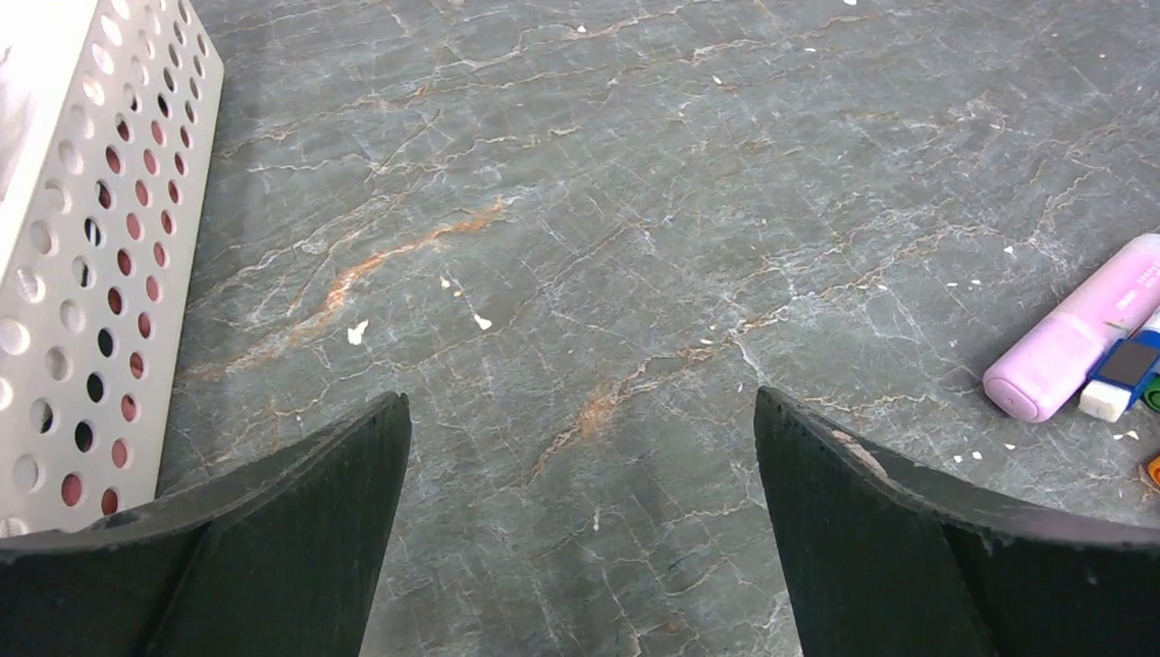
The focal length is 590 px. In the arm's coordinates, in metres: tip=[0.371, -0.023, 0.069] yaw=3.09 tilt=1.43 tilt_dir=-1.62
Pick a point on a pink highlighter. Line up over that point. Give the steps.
Pink highlighter: at (1033, 379)
Spot straight below the gripper: (584, 476)
Gap right in the picture: about 0.155 m
Gap up in the picture: about 0.027 m
Picture right, in the arm's axes = (cos(yaw), sin(yaw)) = (cos(3.09), sin(3.09)) = (-0.999, 0.052)
Picture up, in the arm's axes = (-sin(yaw), cos(yaw)) = (-0.052, -0.999)
Move = gap right * picture right + gap up * picture up = 0.155 * (-0.999, 0.052) + 0.027 * (-0.052, -0.999) = (-0.156, -0.019) m
Goal = tip + move = (0.371, -0.023) + (-0.156, -0.019) = (0.215, -0.042) m
Length of the move = sqrt((-0.156)^2 + (-0.019)^2) = 0.157 m
Lined up to begin with (within 0.02 m)? 0.157 >= 0.02, so no
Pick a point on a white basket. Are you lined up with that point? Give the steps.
White basket: at (107, 190)
Spot straight below the gripper: (584, 476)
Gap right in the picture: about -0.150 m
Gap up in the picture: about 0.073 m
Picture right, in the arm's axes = (cos(yaw), sin(yaw)) = (cos(3.09), sin(3.09)) = (-0.999, 0.052)
Picture up, in the arm's axes = (-sin(yaw), cos(yaw)) = (-0.052, -0.999)
Move = gap right * picture right + gap up * picture up = -0.150 * (-0.999, 0.052) + 0.073 * (-0.052, -0.999) = (0.146, -0.081) m
Goal = tip + move = (0.371, -0.023) + (0.146, -0.081) = (0.517, -0.104) m
Length of the move = sqrt(0.146^2 + (-0.081)^2) = 0.167 m
Lined up (within 0.02 m)? 0.167 >= 0.02, so no
